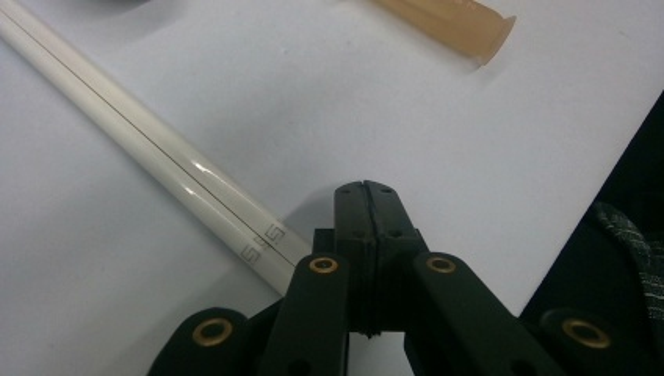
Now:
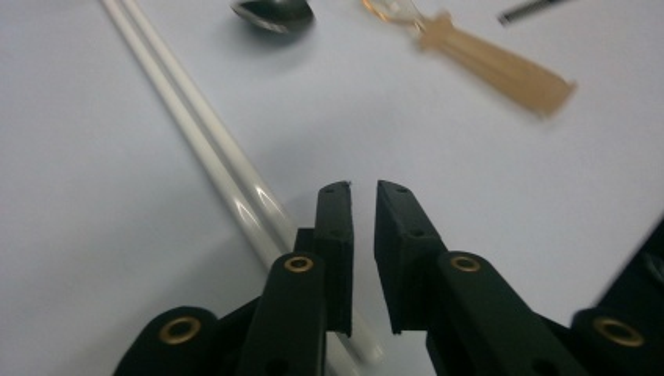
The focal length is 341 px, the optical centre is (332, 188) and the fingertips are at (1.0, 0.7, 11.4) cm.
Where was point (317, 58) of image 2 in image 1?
[189, 10]
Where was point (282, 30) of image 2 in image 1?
out of view
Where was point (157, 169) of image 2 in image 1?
out of view
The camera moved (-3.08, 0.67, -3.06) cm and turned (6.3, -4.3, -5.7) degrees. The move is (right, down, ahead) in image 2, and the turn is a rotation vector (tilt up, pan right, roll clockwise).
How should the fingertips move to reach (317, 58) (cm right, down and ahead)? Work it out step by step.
Same point in image 1: (189, 10)
Lens distortion: small
With the camera's turn undone = (189, 10) rotated by (-6.3, 4.3, 5.7) degrees = (239, 48)
Shift in x = 239 - 317 = -78 px
Pixels from centre = 239 - 332 = -93 px
Depth = (focal length * move right - pixels from centre * move ahead) / shift = (341 * (-3.08) - (-93) * (-3.06)) / (-78) = (-1050.28 - 284.58) / (-78) = -1334.86 / (-78) = 17.1 cm
Right of the camera = (x - centre x) * depth / focal length = (317 - 332) * 17.1 / 341 = -0.8 cm
Down from the camera = (y - centre y) * depth / focal length = (58 - 188) * 17.1 / 341 = -6.5 cm
From the fingertips = (right, down, depth) - fingertips = (-0.8, -6.5, 17.1) - (1.0, 0.7, 11.4) = (-1.8, -7.2, 5.7) cm
Between the fingers? no
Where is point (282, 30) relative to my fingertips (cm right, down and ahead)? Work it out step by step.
Same point in image 1: out of view, so can't triangulate
Estimated depth: about 15.6 cm
Right of the camera = (x - centre x) * depth / focal length = (282 - 332) * 15.6 / 341 = -2.3 cm
Down from the camera = (y - centre y) * depth / focal length = (30 - 188) * 15.6 / 341 = -7.2 cm
From the fingertips = (right, down, depth) - fingertips = (-2.3, -7.2, 15.6) - (1.0, 0.7, 11.4) = (-3.3, -7.9, 4.2) cm
Between the fingers? no
